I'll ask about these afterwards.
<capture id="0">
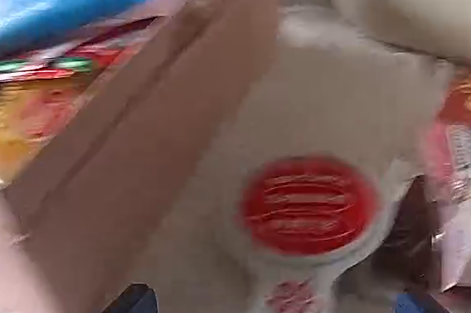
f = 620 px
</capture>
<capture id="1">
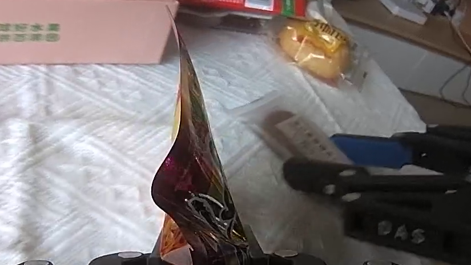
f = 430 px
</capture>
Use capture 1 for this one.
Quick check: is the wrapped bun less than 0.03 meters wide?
No
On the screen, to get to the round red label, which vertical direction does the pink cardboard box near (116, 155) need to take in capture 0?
down
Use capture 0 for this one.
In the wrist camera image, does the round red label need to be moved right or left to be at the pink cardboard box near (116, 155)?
left
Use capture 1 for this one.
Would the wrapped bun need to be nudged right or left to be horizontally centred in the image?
left
